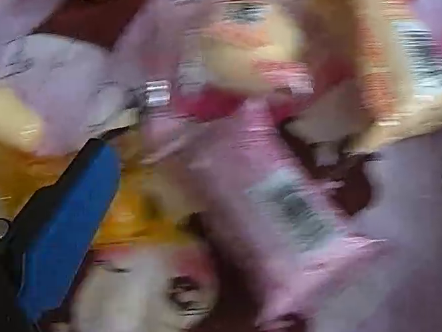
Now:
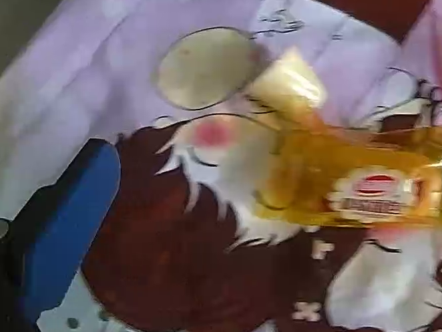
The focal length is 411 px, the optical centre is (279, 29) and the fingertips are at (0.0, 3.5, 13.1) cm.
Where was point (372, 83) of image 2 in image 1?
[87, 103]
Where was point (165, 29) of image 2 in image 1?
out of view
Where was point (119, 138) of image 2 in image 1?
out of view
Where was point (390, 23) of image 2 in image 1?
[104, 35]
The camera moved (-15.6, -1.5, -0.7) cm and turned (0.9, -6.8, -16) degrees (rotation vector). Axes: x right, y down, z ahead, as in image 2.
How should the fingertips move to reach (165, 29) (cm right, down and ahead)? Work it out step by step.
In image 1: out of view, so can't triangulate
Depth ≈ 28.3 cm
Right of the camera ≈ -8.1 cm
Down from the camera ≈ 0.0 cm
From the fingertips = (right, down, depth) - fingertips = (-8.1, 0.0, 28.3) - (0.0, 3.5, 13.1) = (-8.1, -3.5, 15.2) cm
Would closing now pinch that exact spot? no
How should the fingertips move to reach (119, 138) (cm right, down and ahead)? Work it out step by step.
In image 1: out of view, so can't triangulate
Depth ≈ 23.4 cm
Right of the camera ≈ -9.9 cm
Down from the camera ≈ 6.7 cm
From the fingertips = (right, down, depth) - fingertips = (-9.9, 6.7, 23.4) - (0.0, 3.5, 13.1) = (-9.9, 3.2, 10.3) cm
Would closing now pinch that exact spot? no
